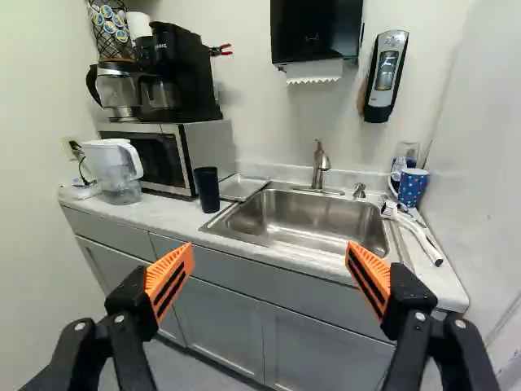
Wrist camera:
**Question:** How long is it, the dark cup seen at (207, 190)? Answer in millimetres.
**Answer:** 177 mm

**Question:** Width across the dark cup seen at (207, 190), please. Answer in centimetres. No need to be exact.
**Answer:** 8 cm

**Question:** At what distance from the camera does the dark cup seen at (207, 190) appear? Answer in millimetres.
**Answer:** 746 mm

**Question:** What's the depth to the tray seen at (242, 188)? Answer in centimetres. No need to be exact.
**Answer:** 101 cm

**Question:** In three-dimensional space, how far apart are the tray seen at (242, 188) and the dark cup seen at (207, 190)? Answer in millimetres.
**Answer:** 287 mm

